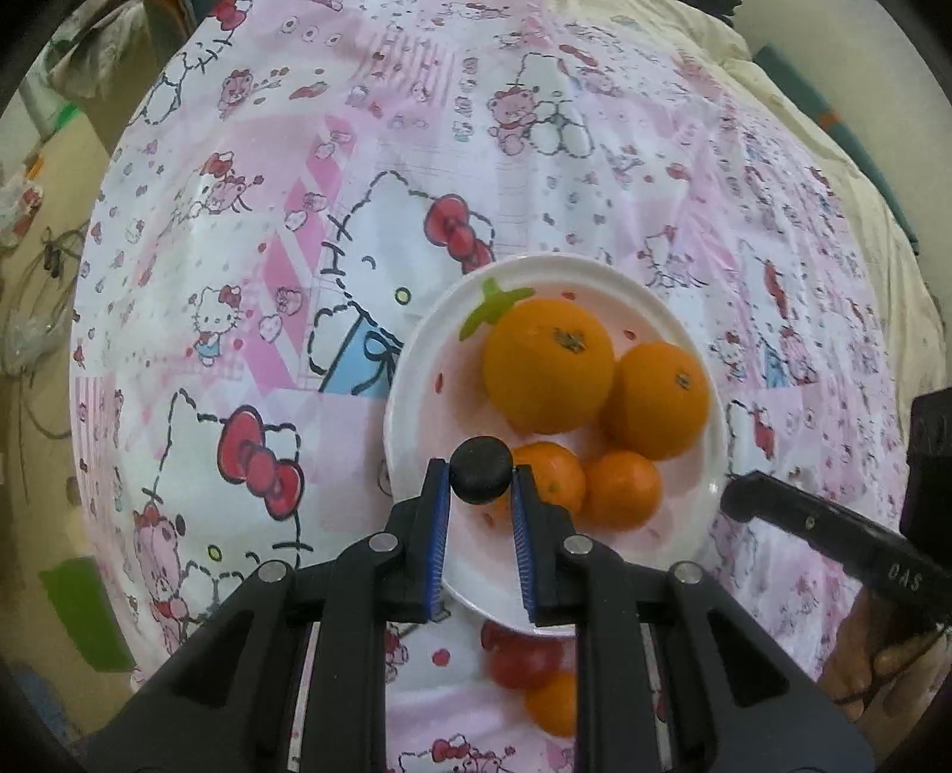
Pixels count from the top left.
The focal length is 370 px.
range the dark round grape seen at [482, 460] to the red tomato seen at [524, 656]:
4.2 inches
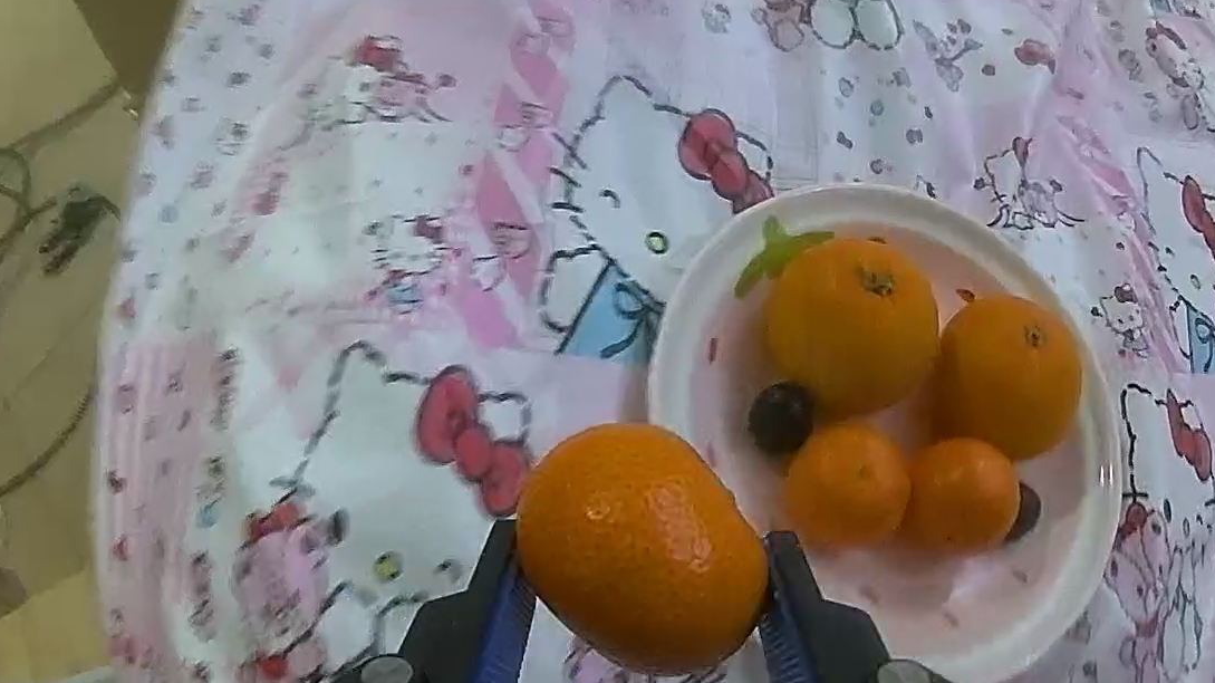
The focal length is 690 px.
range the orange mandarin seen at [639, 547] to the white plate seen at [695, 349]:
5.8 inches
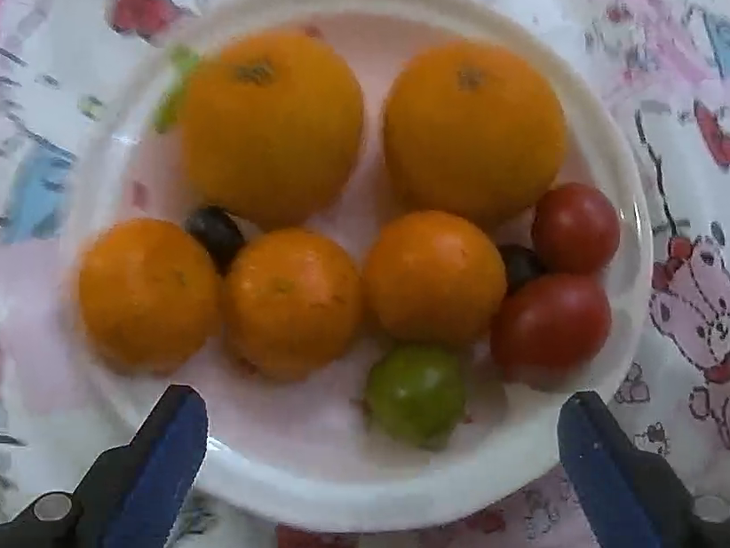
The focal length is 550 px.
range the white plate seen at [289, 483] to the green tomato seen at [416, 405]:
1.7 inches
